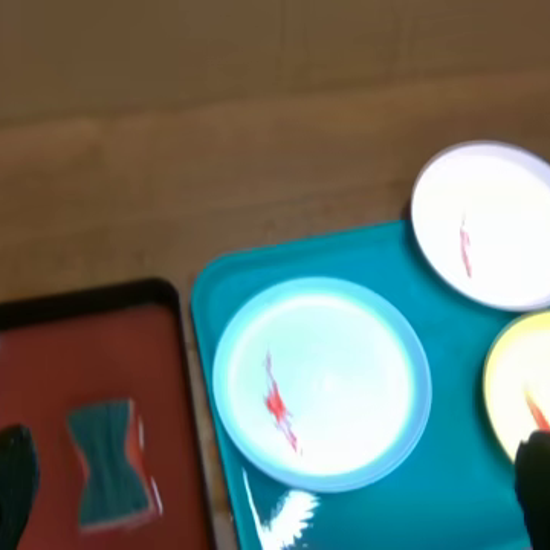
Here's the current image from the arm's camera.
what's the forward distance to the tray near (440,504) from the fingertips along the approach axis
About 207 millimetres
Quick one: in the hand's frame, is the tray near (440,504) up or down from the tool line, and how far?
Down: 270 millimetres
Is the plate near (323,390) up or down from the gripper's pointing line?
Down
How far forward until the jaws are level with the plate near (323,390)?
About 277 millimetres
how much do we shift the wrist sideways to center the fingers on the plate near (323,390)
Right: 39 millimetres
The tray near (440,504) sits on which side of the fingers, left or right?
Right
